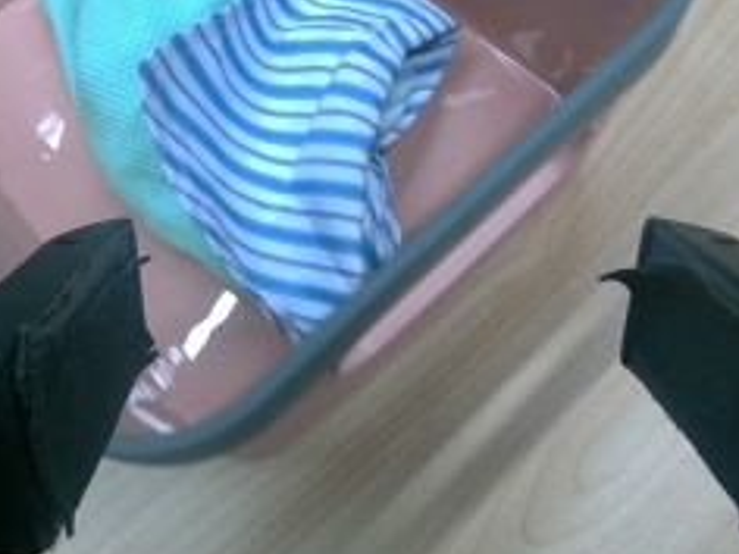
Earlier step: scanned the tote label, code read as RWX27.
> how far away is the striped cloth located at (302, 161) from the camera in this shot
Use cm.
~20.3 cm.
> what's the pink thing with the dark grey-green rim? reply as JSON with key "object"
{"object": "plastic bin"}
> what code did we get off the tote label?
The tote label code was RWX27.
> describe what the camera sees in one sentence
A pink plastic bin with a dark rim holds two pieces of fabric and sits on a light wood-grain surface, with dark gripper fingers at both sides of the view.
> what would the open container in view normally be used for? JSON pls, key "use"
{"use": "holding or storing items"}
> What's the 3D distance the striped cloth located at (302, 161) to the teal cloth located at (129, 1)? Use cm.
~8.8 cm.
> Do you think pixel (101, 374) or pixel (339, 223) is closer to the camera?
Pixel (101, 374).
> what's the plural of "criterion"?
criteria
